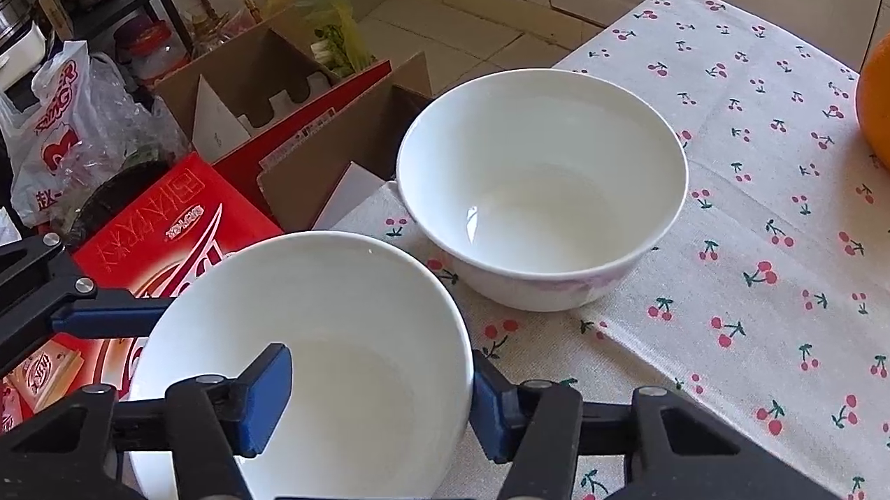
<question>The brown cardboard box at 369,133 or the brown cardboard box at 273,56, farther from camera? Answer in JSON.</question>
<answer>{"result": "brown cardboard box at 273,56"}</answer>
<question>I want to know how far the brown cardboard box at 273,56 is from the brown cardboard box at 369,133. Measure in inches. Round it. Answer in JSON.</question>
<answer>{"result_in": 14}</answer>
